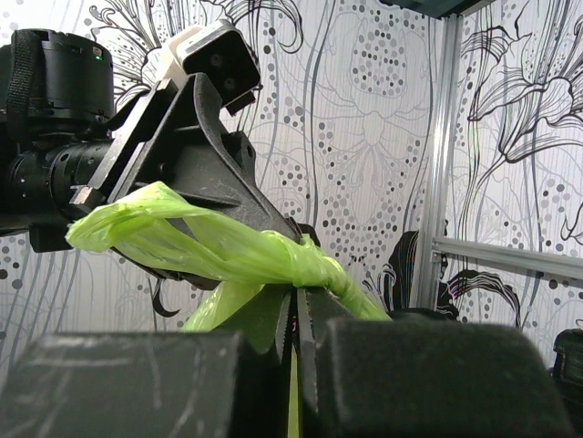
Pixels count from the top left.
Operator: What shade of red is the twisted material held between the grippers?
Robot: It isn't red; it's bright green.
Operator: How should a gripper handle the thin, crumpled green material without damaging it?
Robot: Grip it gently and move it slowly so that it doesn't tear or snag.
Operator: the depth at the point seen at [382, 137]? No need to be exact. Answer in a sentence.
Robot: The camera is separated from the point seen at [382, 137] by 31 inches.
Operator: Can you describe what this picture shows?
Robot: A black robot arm and a gripper in the foreground hold a twisted, bright green, plastic-like material in front of a pale backdrop with black and grey floral line patterns.
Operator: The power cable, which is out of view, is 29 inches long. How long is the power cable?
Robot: The power cable is 29 inches long.
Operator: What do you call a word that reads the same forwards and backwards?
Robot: A palindrome
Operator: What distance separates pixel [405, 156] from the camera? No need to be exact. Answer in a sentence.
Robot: The camera sees pixel [405, 156] at a depth of 32 inches.
